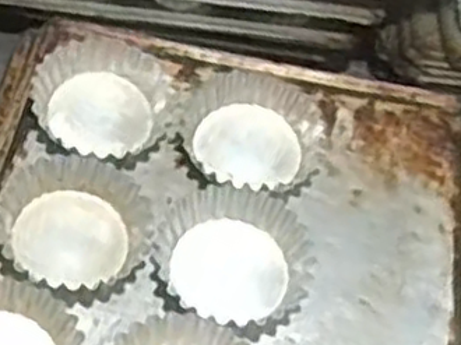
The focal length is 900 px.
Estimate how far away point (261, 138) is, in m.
0.62
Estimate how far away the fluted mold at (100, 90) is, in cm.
65.5
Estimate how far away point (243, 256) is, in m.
0.58
